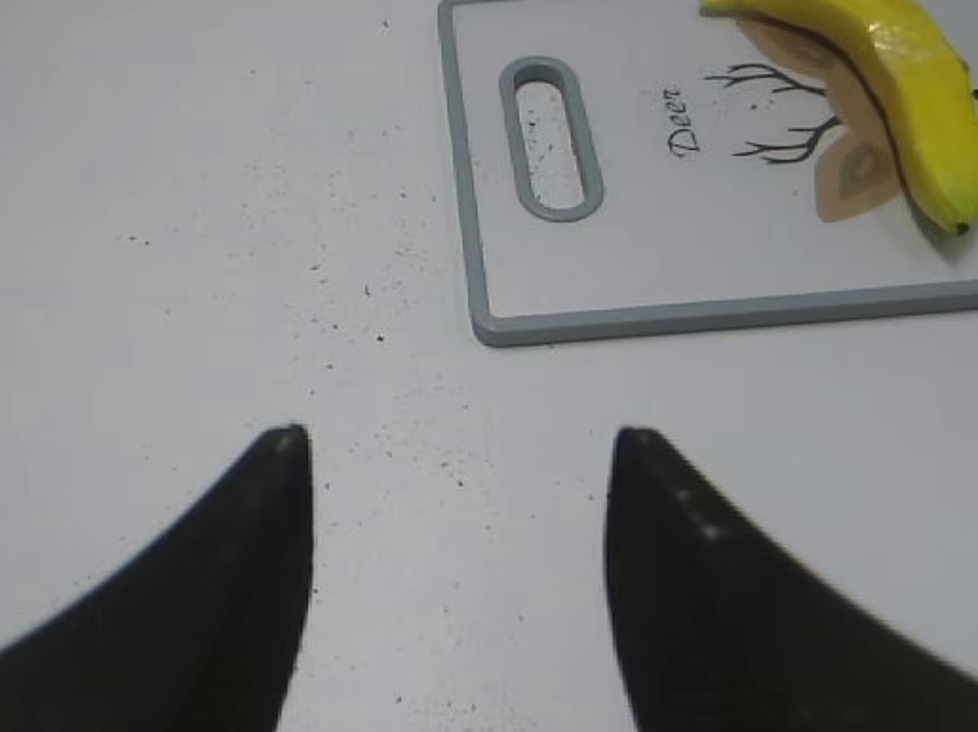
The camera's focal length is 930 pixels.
Operator: What distance along the pointing axis separates the jaws from the cutting board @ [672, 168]?
Robot: 32.3 cm.
Operator: Exercise: find the lateral displacement from the fingertips to the cutting board.
Robot: Right: 10.3 cm.
